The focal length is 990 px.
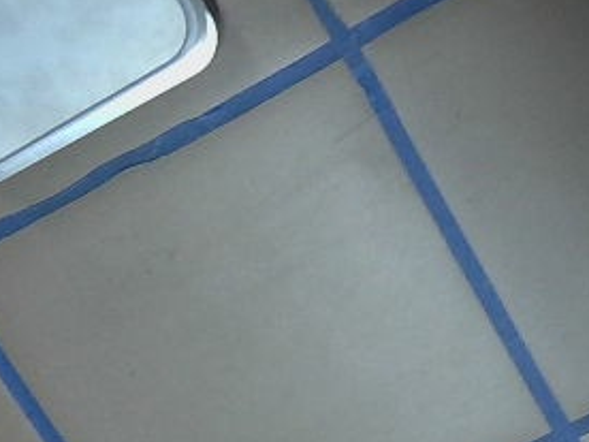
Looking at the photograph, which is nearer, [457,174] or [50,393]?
[457,174]

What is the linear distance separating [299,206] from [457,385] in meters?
0.13

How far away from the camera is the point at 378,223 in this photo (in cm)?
50.4

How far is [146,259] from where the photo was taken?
1.708ft

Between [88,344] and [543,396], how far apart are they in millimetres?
241

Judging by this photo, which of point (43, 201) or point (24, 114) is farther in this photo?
point (43, 201)

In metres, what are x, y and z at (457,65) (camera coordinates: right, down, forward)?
(0.080, -0.077, 0.481)

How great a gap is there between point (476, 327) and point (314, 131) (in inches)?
5.24

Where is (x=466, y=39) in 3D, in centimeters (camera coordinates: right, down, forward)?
(8.4, -8.9, 47.8)

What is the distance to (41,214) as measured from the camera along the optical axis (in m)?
0.52

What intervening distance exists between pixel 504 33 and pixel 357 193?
10.8cm

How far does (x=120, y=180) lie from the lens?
512 mm

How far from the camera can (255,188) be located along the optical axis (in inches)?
19.94

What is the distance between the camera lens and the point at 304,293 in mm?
517

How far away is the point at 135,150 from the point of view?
19.97 inches

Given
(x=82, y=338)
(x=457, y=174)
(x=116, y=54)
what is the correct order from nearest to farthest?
(x=116, y=54) → (x=457, y=174) → (x=82, y=338)

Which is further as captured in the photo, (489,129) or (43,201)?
(43,201)

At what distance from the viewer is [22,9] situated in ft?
1.50

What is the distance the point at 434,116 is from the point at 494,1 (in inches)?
2.49

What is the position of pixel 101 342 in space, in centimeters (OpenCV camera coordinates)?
(-10.0, 6.4, 53.4)

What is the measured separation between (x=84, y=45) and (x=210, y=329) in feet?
0.53

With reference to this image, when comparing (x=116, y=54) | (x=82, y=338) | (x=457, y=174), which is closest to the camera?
(x=116, y=54)

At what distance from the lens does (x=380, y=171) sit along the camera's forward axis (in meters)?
0.50
